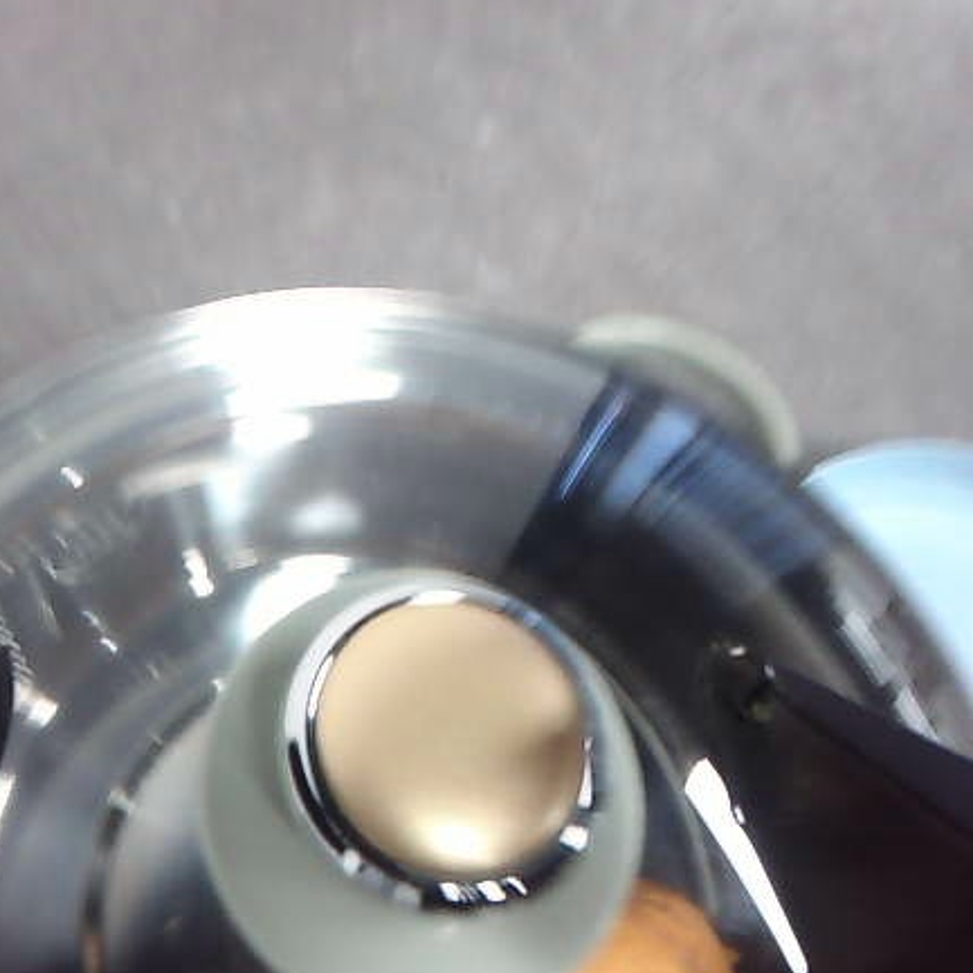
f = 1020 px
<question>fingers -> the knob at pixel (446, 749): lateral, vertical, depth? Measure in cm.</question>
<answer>1.2 centimetres to the right, 1.6 centimetres down, 0.6 centimetres forward</answer>
